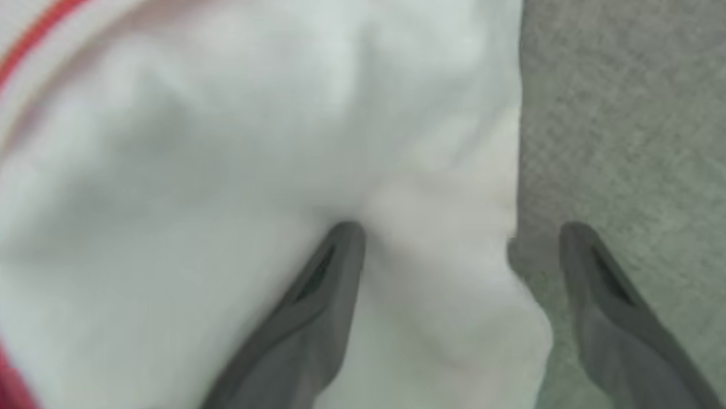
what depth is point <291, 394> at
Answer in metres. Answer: 0.076 m.
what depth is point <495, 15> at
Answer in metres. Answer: 0.088 m.
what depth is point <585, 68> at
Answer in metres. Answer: 0.092 m.
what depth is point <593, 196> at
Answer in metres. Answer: 0.096 m.
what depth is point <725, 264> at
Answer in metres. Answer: 0.093 m.
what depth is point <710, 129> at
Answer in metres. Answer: 0.089 m.
